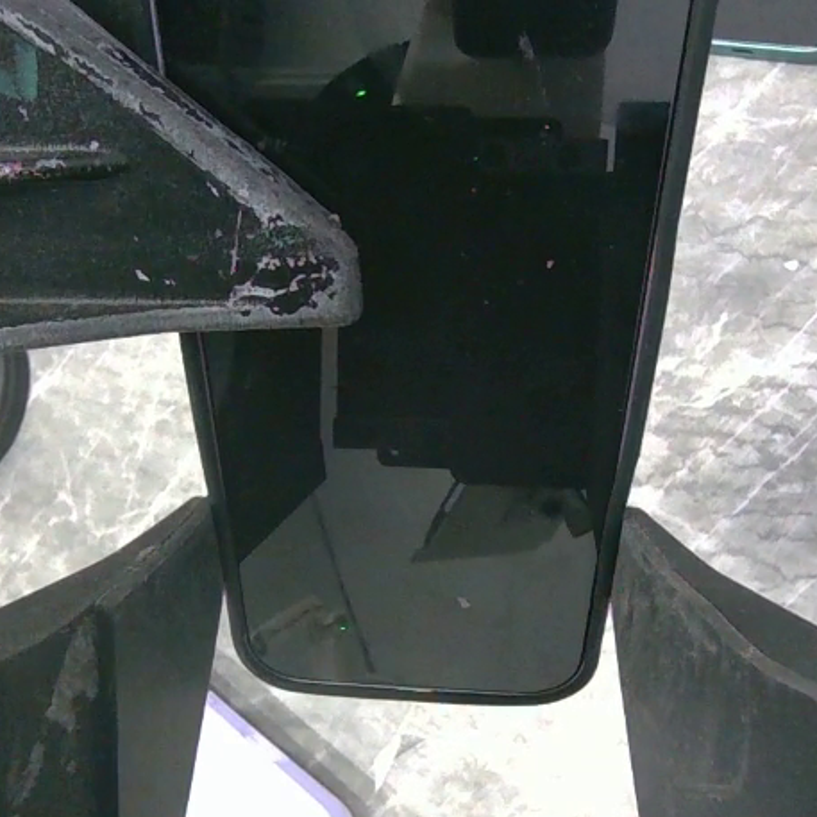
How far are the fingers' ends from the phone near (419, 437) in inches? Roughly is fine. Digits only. 1
